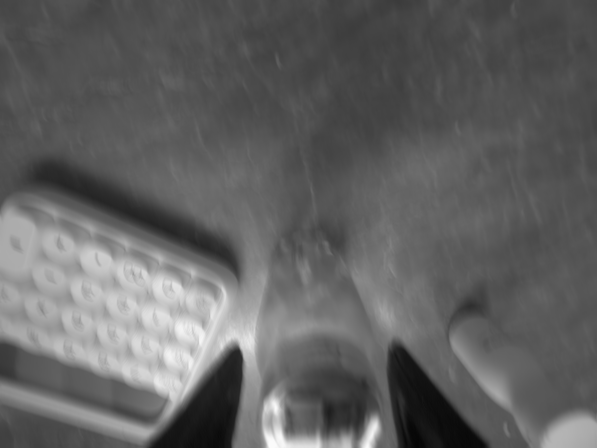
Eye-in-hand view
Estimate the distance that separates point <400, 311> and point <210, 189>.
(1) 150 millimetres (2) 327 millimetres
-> 1
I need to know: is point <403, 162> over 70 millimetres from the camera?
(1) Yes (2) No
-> 1
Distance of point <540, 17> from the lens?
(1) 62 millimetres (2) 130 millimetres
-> 2
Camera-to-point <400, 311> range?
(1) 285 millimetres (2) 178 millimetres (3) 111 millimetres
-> 2
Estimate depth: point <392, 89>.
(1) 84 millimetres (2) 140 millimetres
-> 2
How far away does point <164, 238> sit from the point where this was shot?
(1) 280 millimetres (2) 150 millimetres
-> 2
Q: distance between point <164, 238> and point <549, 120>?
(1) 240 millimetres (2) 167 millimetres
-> 1
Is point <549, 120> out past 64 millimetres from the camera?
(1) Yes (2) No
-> 1
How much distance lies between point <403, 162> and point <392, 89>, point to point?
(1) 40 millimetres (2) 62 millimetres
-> 1
